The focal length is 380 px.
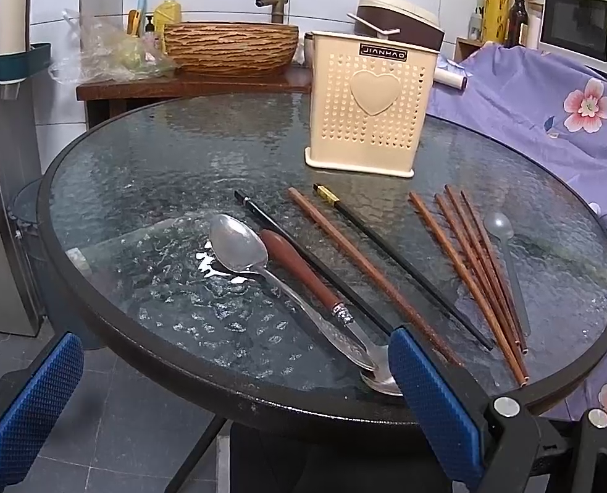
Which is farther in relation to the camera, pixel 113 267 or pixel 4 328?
pixel 4 328

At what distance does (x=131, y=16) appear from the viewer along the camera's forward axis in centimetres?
100.2

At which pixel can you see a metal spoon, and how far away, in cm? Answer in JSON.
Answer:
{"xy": [238, 247], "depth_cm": 26.4}

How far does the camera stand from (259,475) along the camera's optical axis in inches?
12.56

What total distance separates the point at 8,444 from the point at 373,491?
0.24m

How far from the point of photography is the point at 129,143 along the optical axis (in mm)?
453

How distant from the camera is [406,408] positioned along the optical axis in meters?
0.18

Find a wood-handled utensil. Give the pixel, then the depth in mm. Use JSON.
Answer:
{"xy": [293, 265], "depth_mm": 260}

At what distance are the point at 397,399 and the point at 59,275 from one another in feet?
0.77

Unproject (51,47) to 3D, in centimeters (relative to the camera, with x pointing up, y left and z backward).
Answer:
(52.0, 63.8, -72.3)

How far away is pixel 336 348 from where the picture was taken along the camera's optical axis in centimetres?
21.2

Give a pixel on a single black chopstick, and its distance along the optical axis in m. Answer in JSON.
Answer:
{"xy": [405, 262], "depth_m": 0.291}

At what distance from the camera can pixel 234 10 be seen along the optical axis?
1116 mm

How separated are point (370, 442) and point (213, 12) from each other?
4.399ft

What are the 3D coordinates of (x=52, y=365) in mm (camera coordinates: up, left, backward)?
(-33, 64, -81)

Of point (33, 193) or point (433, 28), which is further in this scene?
point (433, 28)

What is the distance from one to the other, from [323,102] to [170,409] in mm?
819

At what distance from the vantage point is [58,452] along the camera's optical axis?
2.192 feet

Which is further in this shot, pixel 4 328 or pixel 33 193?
pixel 4 328

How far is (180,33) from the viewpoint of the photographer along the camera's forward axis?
0.81 metres
